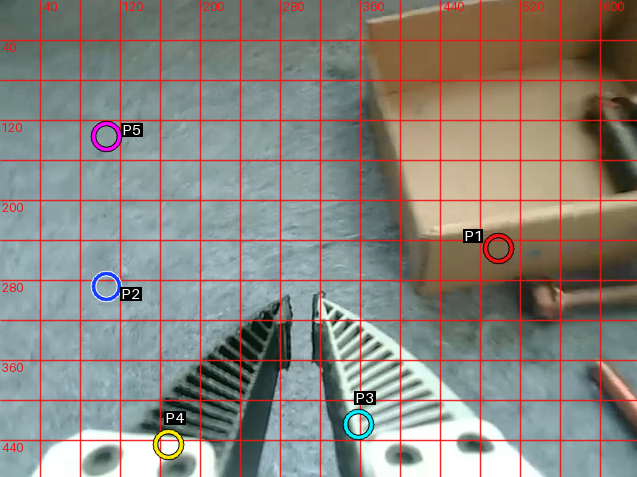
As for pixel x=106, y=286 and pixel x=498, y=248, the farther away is pixel x=106, y=286.
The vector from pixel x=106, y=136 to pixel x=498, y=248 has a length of 271mm.
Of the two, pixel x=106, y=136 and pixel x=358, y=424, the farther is pixel x=106, y=136.
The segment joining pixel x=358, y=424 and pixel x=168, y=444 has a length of 33mm.
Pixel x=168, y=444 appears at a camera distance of 73mm.
